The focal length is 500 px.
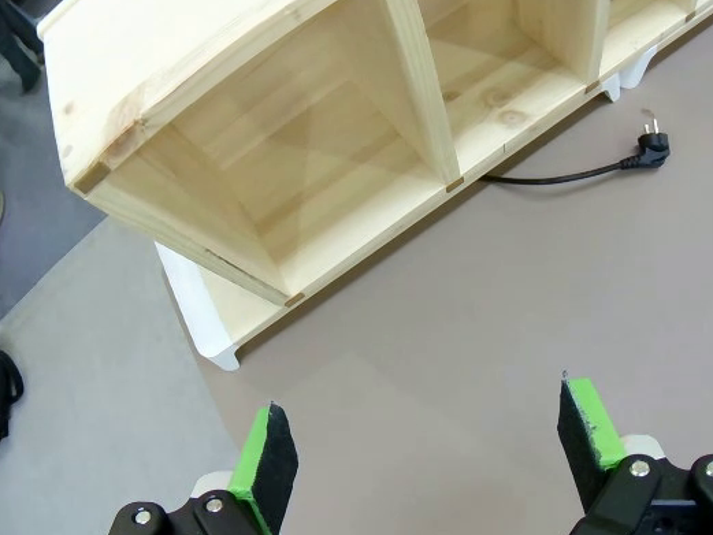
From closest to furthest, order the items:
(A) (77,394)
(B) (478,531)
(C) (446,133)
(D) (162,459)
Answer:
(C) (446,133) < (B) (478,531) < (D) (162,459) < (A) (77,394)

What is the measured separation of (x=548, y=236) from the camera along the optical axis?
1.588 ft

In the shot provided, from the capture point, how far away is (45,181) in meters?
2.132

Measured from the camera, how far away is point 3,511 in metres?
1.680

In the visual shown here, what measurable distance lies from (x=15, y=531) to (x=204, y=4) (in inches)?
95.41

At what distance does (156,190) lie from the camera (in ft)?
0.986

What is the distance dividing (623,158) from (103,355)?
1811mm

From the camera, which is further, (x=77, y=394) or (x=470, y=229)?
(x=77, y=394)

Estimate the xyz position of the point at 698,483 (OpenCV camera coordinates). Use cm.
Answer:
(6.5, 4.1, 7.2)

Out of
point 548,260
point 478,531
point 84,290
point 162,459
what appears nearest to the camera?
point 478,531

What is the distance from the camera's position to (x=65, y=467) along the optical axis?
162.6 centimetres

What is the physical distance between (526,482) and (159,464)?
1.452 metres

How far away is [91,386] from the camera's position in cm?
168.3

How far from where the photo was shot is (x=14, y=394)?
1.775 metres

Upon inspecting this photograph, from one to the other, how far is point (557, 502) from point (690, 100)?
47.6 centimetres

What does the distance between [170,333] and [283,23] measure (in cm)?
158.2

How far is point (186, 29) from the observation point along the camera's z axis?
9.07 inches

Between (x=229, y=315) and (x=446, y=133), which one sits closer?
(x=446, y=133)

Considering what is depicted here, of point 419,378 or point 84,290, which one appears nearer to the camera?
point 419,378

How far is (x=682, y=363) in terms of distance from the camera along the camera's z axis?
0.404 meters

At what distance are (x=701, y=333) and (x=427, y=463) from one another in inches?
11.93

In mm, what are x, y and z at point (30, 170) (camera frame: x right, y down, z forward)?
(-1738, -511, 2214)

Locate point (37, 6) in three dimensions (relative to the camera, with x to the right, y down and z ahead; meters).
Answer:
(-2.398, -1.934, 2.788)
